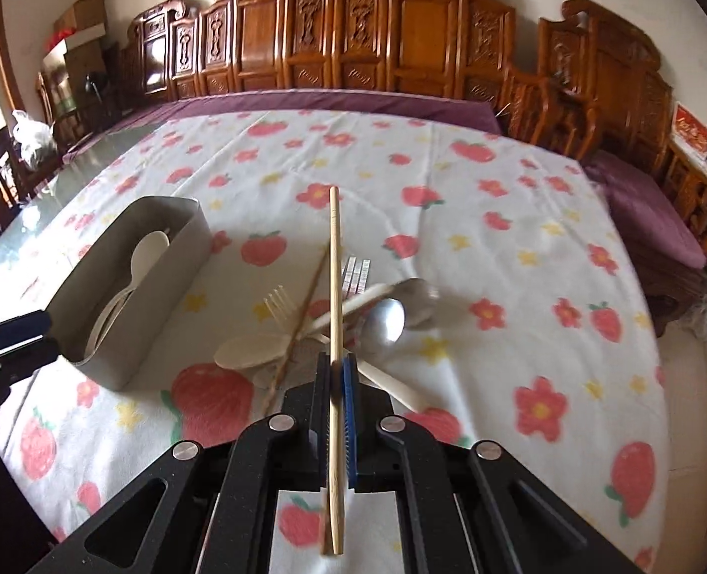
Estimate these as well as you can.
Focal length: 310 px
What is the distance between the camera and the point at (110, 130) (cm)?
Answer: Approximately 107.0 centimeters
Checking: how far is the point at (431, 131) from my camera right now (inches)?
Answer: Approximately 19.8 inches
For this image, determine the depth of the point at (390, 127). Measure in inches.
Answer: Approximately 20.0 inches
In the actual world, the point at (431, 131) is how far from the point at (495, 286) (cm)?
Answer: Approximately 36.3 centimeters
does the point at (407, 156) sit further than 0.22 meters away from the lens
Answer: Yes
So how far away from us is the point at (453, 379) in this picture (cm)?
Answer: Approximately 22.1 centimeters
